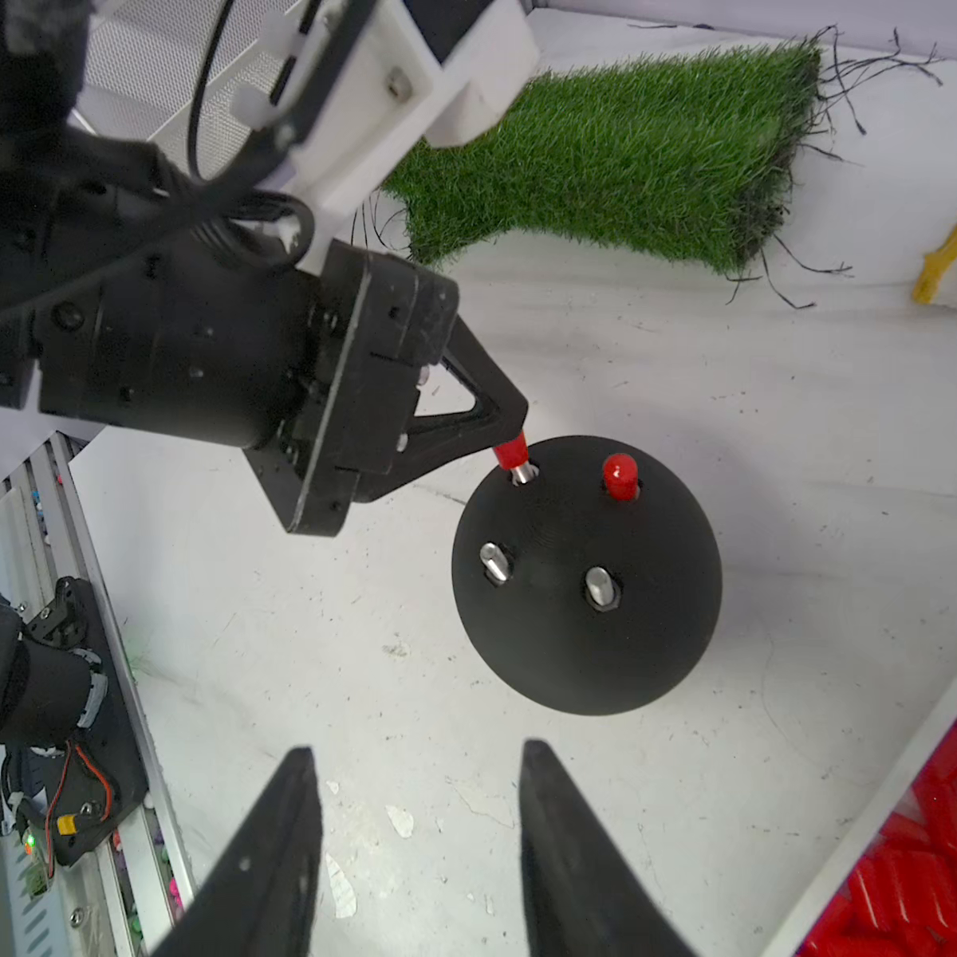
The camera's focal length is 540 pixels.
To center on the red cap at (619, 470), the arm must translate right.
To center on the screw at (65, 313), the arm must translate left.
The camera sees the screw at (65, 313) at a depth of 11.2 cm.
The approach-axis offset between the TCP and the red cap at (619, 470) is 11.5 cm.
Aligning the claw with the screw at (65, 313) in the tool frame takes 7.3 cm to the left and 6.5 cm up.
